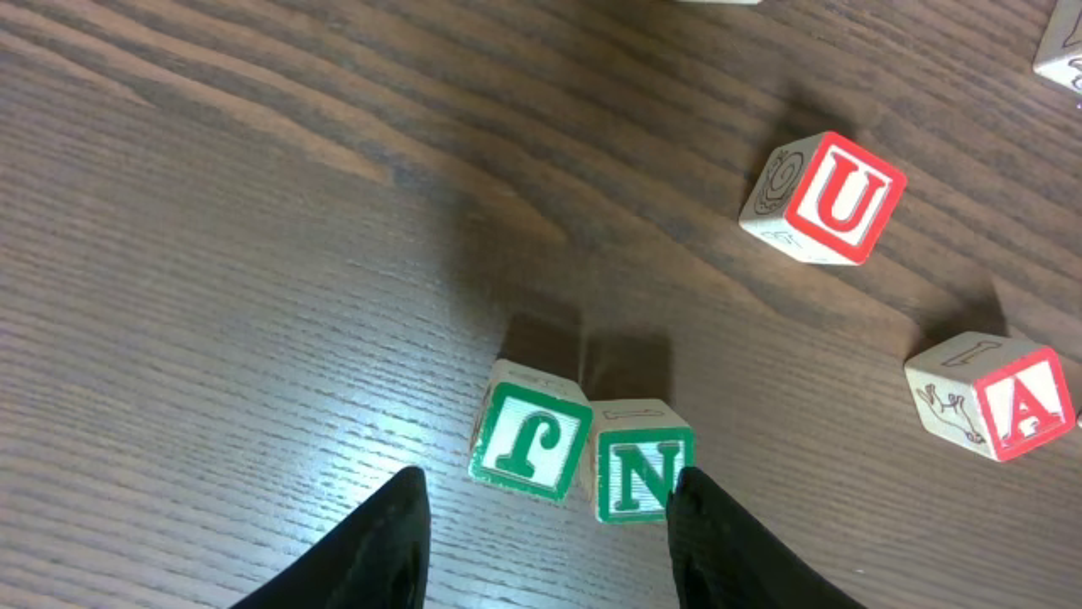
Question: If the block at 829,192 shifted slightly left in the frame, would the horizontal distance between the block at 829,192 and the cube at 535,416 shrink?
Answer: yes

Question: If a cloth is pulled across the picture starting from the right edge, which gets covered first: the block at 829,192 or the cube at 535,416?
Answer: the block

